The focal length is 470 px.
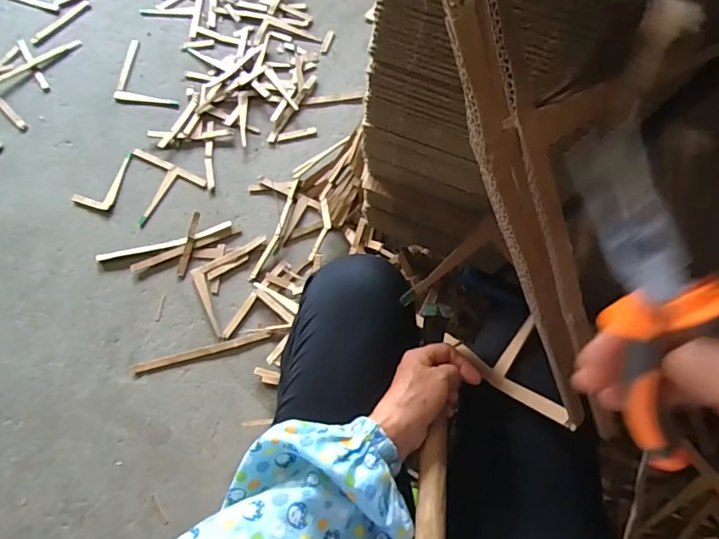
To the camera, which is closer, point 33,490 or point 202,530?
point 202,530

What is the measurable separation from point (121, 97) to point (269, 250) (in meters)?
0.468

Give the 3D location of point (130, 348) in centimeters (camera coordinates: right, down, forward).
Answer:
(-41.3, 14.1, 83.8)

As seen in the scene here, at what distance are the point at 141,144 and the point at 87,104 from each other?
0.161 m

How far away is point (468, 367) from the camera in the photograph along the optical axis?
1.562ft

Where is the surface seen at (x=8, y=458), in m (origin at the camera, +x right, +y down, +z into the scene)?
(-0.595, 0.321, 0.788)

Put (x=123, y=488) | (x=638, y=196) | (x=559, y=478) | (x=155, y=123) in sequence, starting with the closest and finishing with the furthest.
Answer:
(x=638, y=196)
(x=559, y=478)
(x=123, y=488)
(x=155, y=123)

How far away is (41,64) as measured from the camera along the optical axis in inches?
39.22

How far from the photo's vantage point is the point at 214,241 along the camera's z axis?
89.6 cm

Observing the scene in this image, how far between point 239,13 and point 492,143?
3.293 ft

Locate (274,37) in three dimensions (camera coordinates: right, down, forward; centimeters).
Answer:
(-18.8, -51.2, 102.9)

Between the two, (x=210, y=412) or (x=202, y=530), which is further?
(x=210, y=412)

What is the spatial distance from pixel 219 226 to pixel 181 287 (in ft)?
0.453

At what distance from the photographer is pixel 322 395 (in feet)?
1.510

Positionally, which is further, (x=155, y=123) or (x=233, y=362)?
(x=155, y=123)

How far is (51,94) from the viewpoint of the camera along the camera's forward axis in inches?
38.32

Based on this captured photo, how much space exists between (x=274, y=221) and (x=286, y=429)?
0.551 metres

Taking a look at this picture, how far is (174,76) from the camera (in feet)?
3.254

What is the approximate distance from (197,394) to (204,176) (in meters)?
0.423

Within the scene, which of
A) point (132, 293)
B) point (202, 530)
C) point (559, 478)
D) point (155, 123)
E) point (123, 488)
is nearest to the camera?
point (202, 530)

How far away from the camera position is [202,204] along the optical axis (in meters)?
0.919

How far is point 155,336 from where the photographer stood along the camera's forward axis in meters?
0.844

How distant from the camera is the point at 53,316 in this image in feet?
2.787
